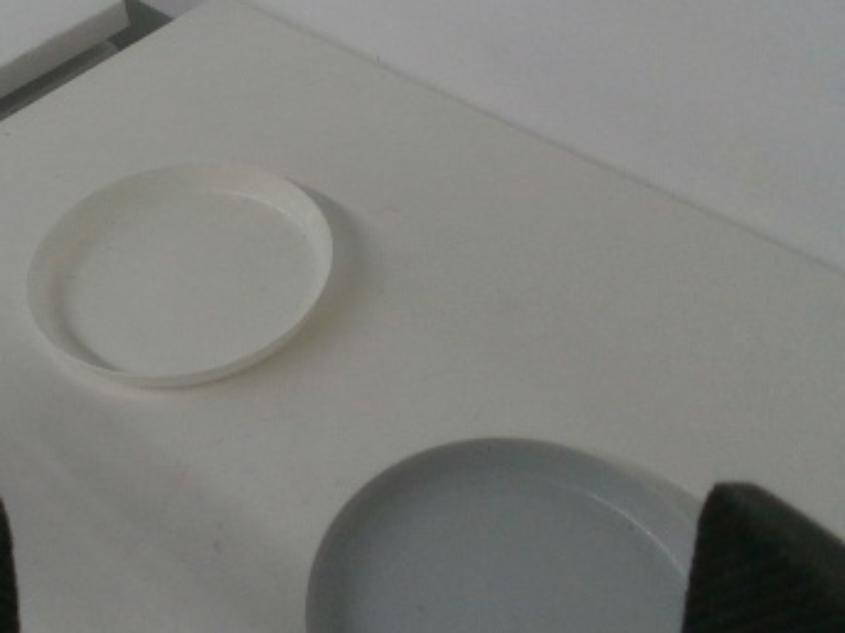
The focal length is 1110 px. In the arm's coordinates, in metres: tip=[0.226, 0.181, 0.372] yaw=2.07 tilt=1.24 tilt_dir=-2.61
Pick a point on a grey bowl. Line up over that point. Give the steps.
Grey bowl: pixel (516, 572)
Where the gripper would land: below the picture
Offset right in the picture ≈ 0.064 m
Offset up in the picture ≈ 0.241 m
Picture right, in the arm's axes = (cos(yaw), sin(yaw)) = (cos(2.07), sin(2.07)) = (-0.479, 0.878)
Picture up, in the arm's axes = (-sin(yaw), cos(yaw)) = (-0.878, -0.479)
Move = offset right × picture right + offset up × picture up = 0.064 × (-0.479, 0.878) + 0.241 × (-0.878, -0.479) = (-0.242, -0.059) m
Goal = tip + move = (0.226, 0.181) + (-0.242, -0.059) = (-0.016, 0.122) m
Distance to move = √((-0.242)² + (-0.059)²) = 0.249 m
Lined up before moving (within 0.02 m)? 0.249 ≥ 0.02, so no
